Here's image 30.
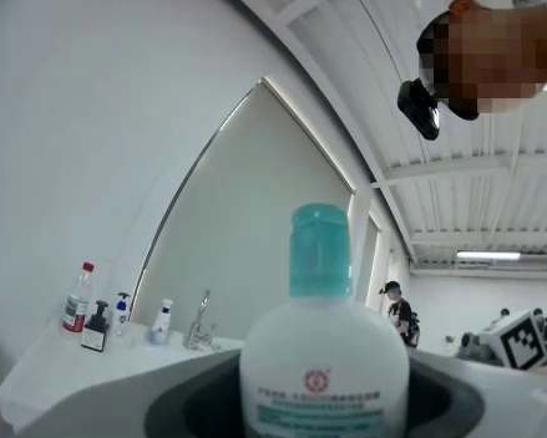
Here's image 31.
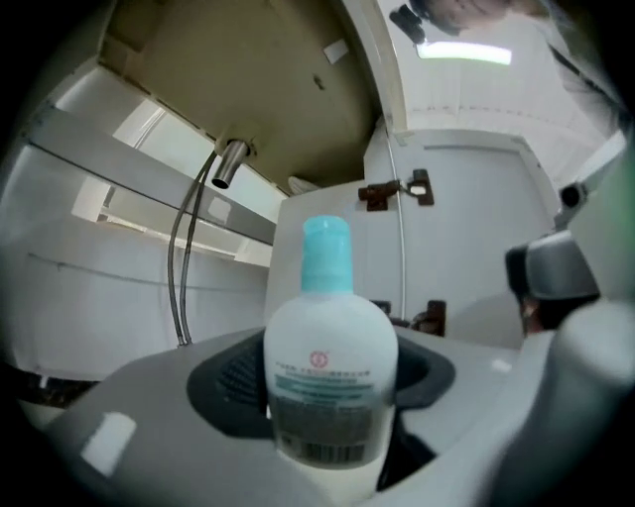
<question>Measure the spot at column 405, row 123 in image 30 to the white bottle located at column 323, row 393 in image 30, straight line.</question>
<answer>218 centimeters</answer>
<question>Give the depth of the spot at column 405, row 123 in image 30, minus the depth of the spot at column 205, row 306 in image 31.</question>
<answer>114 centimeters</answer>
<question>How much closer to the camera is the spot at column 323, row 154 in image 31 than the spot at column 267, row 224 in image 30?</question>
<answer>102 centimeters</answer>
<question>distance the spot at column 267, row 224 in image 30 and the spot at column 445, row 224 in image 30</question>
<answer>310 centimeters</answer>
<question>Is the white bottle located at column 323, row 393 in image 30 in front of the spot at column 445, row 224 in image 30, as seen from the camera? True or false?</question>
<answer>True</answer>
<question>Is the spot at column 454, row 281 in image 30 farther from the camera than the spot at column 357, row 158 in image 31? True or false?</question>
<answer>True</answer>
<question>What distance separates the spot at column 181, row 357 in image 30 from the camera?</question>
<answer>55 centimeters</answer>
